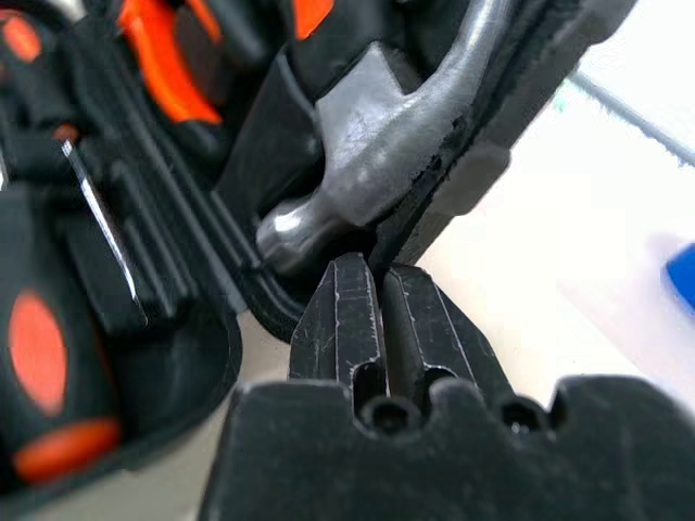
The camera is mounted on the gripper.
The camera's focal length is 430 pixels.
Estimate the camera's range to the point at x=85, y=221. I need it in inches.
5.8
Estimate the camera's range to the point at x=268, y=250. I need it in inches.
6.0
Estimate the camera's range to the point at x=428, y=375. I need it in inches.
2.5
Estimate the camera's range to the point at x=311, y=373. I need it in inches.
2.6
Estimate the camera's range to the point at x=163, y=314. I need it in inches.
5.4
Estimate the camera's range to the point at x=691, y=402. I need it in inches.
9.6
